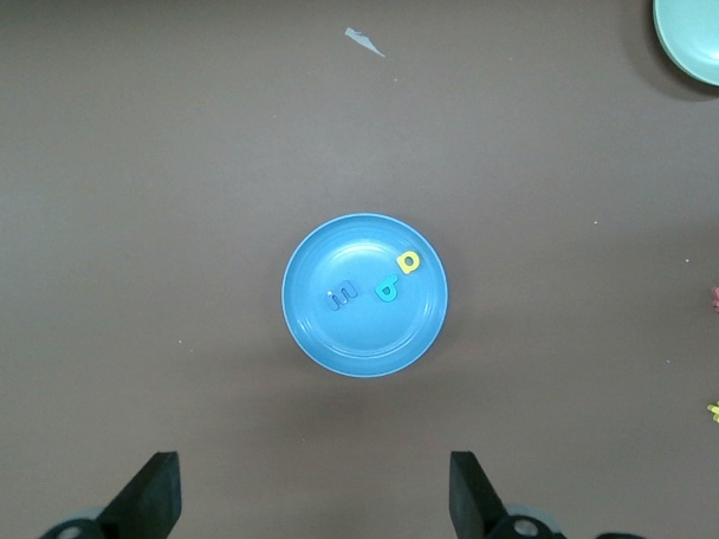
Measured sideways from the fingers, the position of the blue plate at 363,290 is 3.2 cm to the right.
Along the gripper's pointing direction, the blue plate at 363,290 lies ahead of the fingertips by 40.0 cm.
